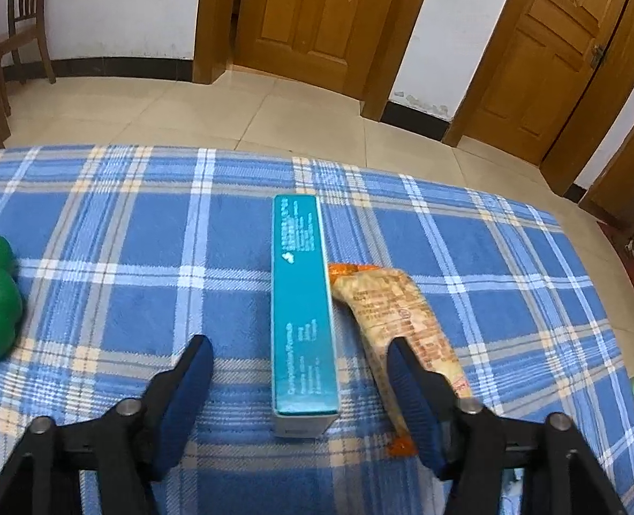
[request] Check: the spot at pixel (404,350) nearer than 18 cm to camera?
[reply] Yes
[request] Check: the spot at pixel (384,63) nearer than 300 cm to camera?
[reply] Yes
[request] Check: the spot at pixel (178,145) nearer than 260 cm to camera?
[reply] Yes
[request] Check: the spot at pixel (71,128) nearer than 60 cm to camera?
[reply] No
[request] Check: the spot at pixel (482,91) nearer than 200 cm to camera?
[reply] Yes
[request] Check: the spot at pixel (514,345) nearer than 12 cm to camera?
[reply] No
